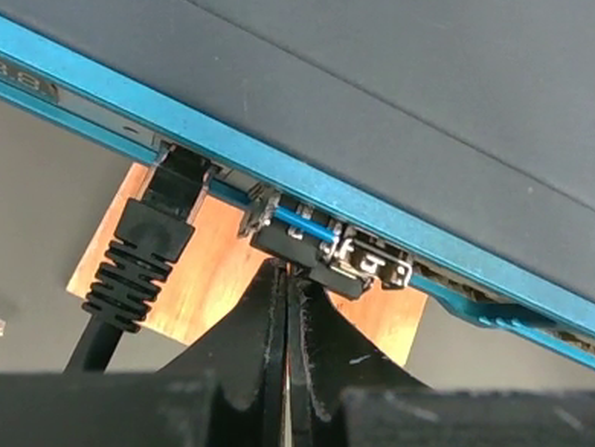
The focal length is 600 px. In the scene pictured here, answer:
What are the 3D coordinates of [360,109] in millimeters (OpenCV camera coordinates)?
(10, -19, 98)

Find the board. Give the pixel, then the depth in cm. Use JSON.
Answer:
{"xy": [215, 286], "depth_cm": 37.8}

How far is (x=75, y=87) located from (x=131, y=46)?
0.010 meters

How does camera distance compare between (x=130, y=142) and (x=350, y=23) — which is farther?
(x=130, y=142)

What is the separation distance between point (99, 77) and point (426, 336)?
380mm

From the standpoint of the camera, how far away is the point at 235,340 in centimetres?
9.2

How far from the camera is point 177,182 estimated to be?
0.111 m

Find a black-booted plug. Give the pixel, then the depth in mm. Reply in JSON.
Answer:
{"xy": [151, 240], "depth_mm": 108}

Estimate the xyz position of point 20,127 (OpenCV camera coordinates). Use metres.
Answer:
(-0.170, -0.059, 0.358)

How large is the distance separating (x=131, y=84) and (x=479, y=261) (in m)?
0.064

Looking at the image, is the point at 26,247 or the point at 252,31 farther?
the point at 26,247

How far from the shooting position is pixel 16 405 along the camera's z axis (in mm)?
33

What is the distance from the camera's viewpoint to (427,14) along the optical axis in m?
0.104

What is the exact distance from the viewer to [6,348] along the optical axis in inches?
13.41

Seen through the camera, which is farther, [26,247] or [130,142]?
[26,247]

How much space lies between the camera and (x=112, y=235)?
1.193 feet

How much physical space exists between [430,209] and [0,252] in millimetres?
315

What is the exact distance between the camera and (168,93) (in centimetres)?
9.0

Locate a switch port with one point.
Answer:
(182, 154)

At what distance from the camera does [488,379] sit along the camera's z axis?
44.6 centimetres
